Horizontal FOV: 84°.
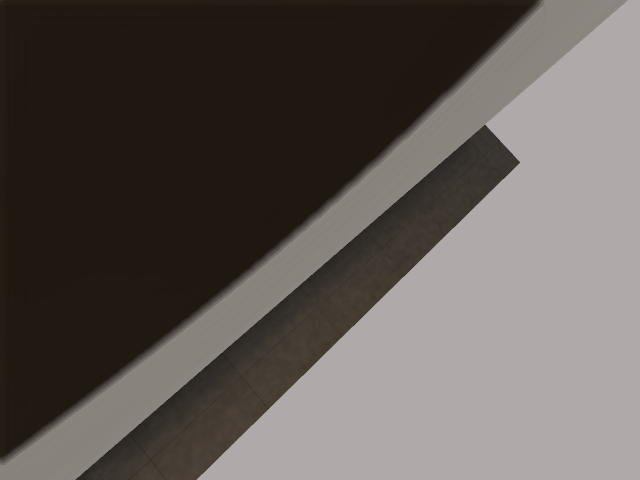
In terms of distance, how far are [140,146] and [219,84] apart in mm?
25

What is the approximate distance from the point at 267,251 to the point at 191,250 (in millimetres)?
205

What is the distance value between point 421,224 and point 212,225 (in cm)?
204.8

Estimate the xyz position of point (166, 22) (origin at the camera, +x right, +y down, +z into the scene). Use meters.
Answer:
(-0.028, -0.040, 0.065)

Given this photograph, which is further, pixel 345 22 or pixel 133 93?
pixel 345 22

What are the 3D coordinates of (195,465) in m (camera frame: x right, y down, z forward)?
(-0.553, 1.002, 1.572)

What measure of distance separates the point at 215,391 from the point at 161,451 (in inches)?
12.59

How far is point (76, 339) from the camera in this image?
0.575 ft

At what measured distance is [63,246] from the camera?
101mm

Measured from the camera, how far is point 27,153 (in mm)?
67

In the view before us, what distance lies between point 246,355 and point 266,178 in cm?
169.4

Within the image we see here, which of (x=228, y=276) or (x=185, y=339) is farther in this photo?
(x=228, y=276)

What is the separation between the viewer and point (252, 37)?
0.085m

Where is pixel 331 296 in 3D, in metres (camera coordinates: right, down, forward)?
(0.062, 0.302, 1.892)

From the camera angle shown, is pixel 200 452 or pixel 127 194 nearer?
pixel 127 194

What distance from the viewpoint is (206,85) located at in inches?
3.44

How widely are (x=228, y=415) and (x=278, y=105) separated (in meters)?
1.801

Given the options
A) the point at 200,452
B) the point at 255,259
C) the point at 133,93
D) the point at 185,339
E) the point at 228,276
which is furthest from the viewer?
the point at 200,452

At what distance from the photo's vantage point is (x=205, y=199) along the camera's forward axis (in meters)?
0.146

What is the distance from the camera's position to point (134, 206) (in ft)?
0.362

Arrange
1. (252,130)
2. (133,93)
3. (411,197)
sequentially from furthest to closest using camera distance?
(411,197)
(252,130)
(133,93)

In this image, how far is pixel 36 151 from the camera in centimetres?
6.8

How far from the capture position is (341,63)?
0.132 m
